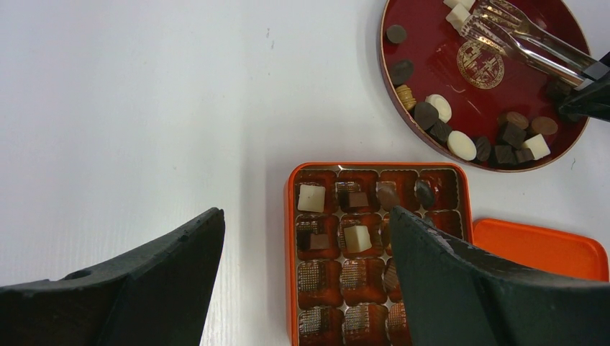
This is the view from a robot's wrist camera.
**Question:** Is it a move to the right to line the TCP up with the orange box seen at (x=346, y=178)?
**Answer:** yep

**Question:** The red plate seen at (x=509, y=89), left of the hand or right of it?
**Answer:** right

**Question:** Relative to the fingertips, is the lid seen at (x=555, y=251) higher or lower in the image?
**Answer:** lower

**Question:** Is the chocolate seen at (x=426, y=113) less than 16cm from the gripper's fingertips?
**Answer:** nope

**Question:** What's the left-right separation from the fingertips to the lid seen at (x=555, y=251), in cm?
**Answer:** 30.6 right

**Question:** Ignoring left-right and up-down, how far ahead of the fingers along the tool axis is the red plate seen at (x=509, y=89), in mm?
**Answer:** 264

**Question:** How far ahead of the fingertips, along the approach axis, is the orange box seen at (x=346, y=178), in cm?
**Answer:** 11.8

